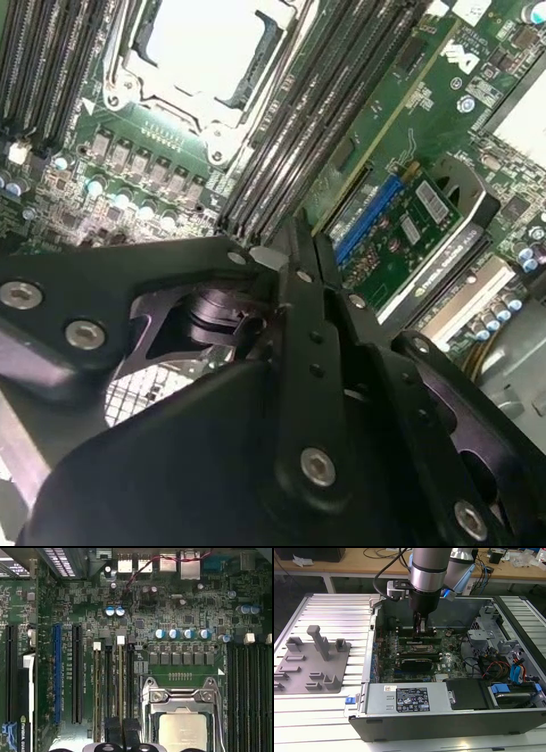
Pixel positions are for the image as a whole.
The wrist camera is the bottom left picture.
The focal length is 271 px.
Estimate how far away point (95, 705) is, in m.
0.246
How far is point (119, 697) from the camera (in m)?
0.244
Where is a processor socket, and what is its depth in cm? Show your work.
Location: (180, 721)
Edges: (141, 717), (222, 717)
Span in pixels = 222 - 141 = 81 px
Real span ≈ 7.4 cm
Distance from the camera = focal length · real span / span in pixels = 271 · 7.4 / 81 = 24.8 cm
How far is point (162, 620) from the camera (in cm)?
25.3
